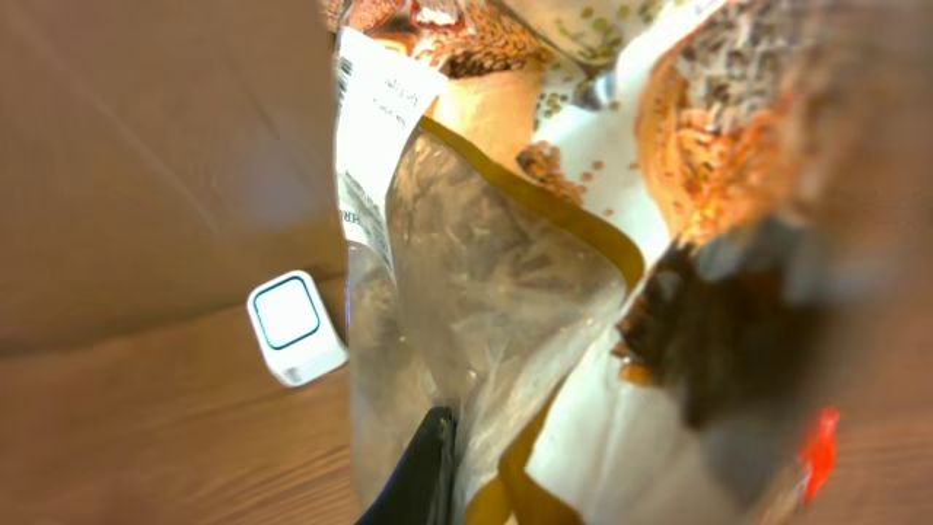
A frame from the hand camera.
**Question:** Do you know how wide the white box scanner near [296, 336] is?
**Answer:** 3.6 in

**Question:** how long the white box scanner near [296, 336] in real life
**Answer:** 5.6 in

